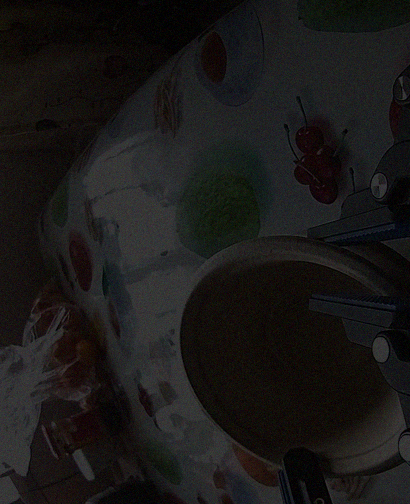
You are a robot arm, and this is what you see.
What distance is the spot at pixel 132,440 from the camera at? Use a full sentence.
The spot at pixel 132,440 appears at a camera distance of 47.0 centimeters.
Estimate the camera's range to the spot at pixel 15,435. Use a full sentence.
The camera is separated from the spot at pixel 15,435 by 43.9 centimeters.
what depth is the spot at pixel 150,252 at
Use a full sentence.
In this image, the depth of the spot at pixel 150,252 is roughly 32.3 centimeters.
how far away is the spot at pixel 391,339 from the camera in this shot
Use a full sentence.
The spot at pixel 391,339 sits 6.9 centimeters from the camera.
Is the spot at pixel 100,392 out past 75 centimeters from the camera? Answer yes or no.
No.
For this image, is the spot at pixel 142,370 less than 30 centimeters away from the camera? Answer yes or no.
No.
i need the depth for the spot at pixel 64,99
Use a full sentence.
In camera coordinates, the spot at pixel 64,99 has a depth of 45.6 centimeters.
